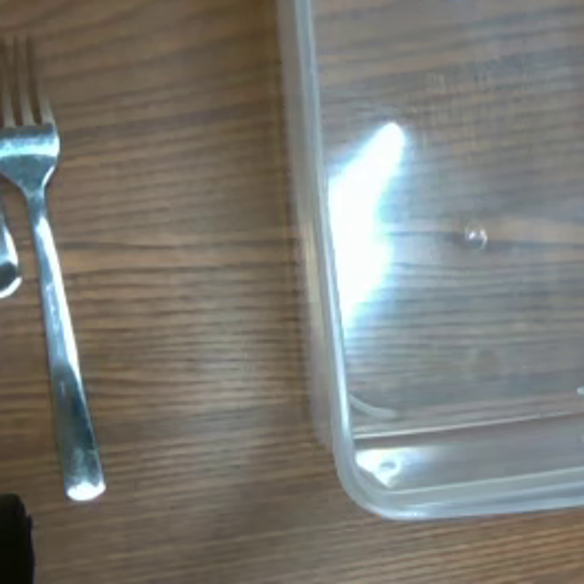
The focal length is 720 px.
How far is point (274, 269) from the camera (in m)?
0.301
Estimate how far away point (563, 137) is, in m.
0.348
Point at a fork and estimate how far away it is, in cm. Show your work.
Pixel: (20, 142)
Opposite edges: (3, 42), (93, 495)
Apparent size = sqrt((93 - 3)**2 + (495 - 42)**2) = 462 px
Physical size ~ 18.1 cm
Depth = focal length * physical size / apparent size = 720 * 18.1 / 462 = 28.2 cm
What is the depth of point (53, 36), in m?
0.288
